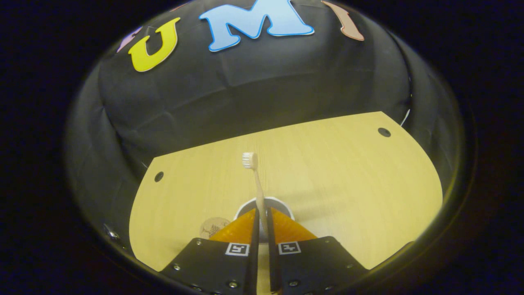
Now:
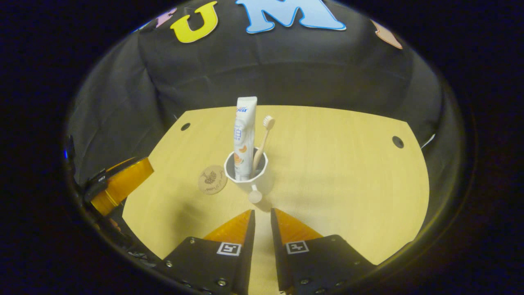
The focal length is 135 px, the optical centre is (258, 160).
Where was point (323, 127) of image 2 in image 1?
[316, 143]
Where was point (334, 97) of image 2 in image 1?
[311, 109]
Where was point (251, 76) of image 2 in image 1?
[220, 104]
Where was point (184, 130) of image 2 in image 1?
[158, 181]
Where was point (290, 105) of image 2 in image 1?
[268, 128]
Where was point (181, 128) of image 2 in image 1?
[155, 179]
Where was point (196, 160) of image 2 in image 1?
[188, 216]
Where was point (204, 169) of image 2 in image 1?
[203, 224]
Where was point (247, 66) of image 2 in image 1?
[212, 93]
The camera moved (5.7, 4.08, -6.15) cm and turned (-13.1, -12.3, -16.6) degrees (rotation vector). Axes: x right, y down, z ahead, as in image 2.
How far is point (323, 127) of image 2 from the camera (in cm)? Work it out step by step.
In image 1: (316, 143)
Lens distortion: too large to triangulate
Depth ≈ 35.2 cm
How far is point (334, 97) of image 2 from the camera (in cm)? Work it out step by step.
In image 1: (311, 109)
Lens distortion: too large to triangulate
Depth ≈ 37.2 cm
